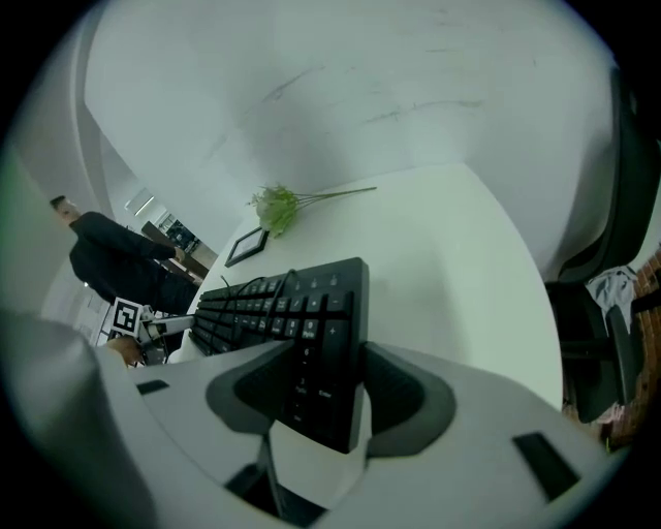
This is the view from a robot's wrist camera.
(1) Which is nearer in depth, the spot at (214, 225) or the spot at (388, 272)? Answer in JSON.
Solution: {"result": "spot at (388, 272)"}
(2) how far the spot at (458, 332) from the spot at (306, 263)
(in mm) A rough figure will do. Answer in JSON.
Solution: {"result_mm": 247}
(3) which is nearer, the spot at (306, 263) or the spot at (458, 332)
Answer in JSON.
Solution: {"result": "spot at (458, 332)"}
(4) what depth is the spot at (291, 261) at
(in mm) A rough figure will do. Answer in JSON.
Solution: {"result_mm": 305}
(5) is the spot at (448, 225) further away than 410 millimeters from cam
Answer in JSON.
Solution: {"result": false}
(6) Need depth of the spot at (385, 136) from the camera. (in mm) A rough figure will do. Answer in JSON.
Solution: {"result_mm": 287}
